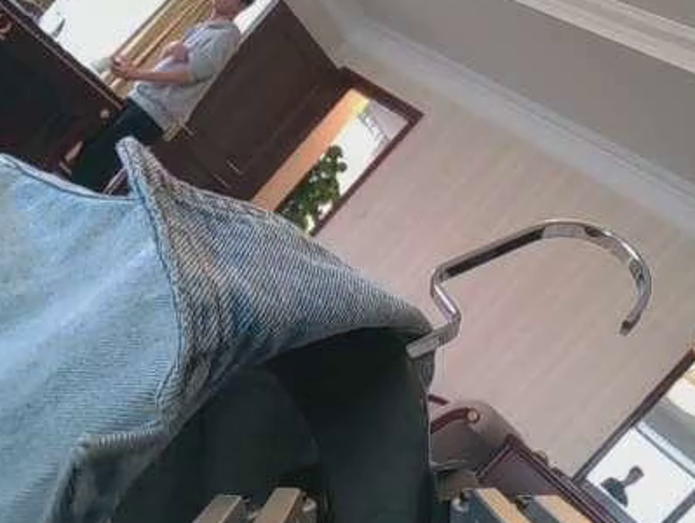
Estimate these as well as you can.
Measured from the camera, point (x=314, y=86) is 5.10 m away.
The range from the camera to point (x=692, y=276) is 3.48 m.
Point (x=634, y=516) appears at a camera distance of 3.08 m.
